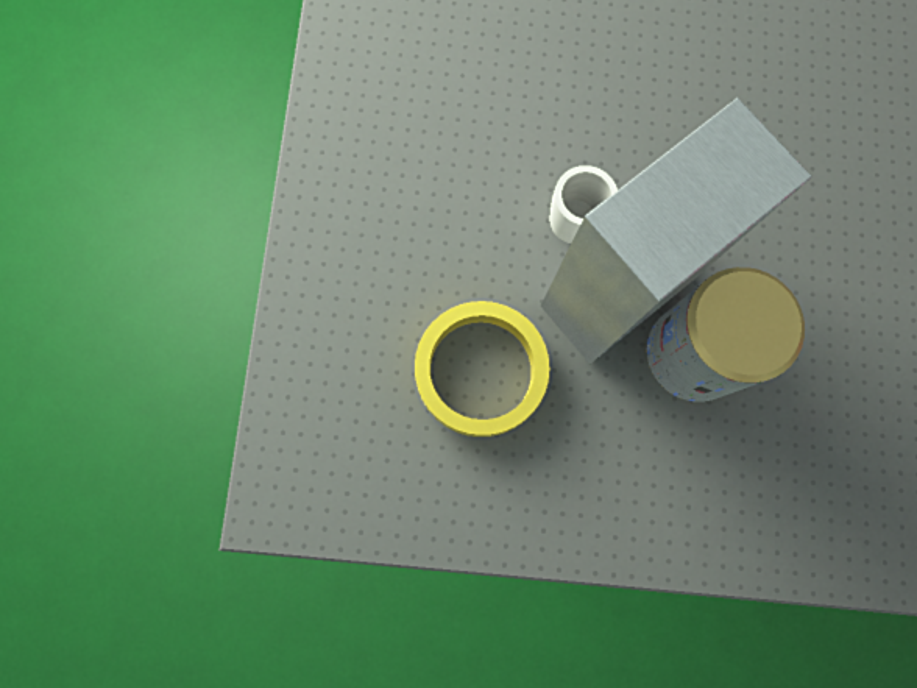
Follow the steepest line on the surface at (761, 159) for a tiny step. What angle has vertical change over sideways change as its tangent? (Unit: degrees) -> approximately 0 degrees
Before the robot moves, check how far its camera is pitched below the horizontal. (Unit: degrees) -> approximately 79 degrees
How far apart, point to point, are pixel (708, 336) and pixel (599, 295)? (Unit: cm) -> approximately 8 cm
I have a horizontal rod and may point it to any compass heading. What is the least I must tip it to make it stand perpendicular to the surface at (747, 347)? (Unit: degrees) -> approximately 90 degrees
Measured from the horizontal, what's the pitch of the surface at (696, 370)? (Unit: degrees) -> approximately 90 degrees
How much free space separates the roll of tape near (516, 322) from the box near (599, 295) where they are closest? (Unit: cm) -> approximately 2 cm
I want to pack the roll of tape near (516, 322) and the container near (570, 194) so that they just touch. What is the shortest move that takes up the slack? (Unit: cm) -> approximately 7 cm
